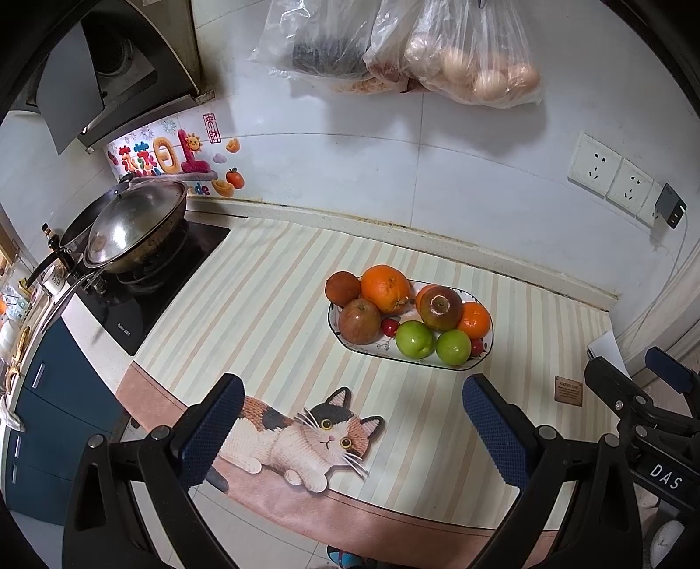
Input: What distance is there between pixel (x=351, y=475) and the red apple at pixel (x=360, y=322)?
Output: 21.6 cm
Input: Depth to pixel (x=453, y=341), please.
Output: 35.4 cm
Input: For the dark reddish fruit at pixel (x=342, y=288) and the printed calico cat at pixel (x=306, y=438), which is farther from the camera?
Output: the dark reddish fruit
Input: Straight-line distance, the printed calico cat at pixel (x=306, y=438) to the smaller orange at pixel (x=476, y=321)?
Output: 30.2 cm
Input: Estimate depth: the oval patterned plate at pixel (x=346, y=339).
Output: 39.8 cm
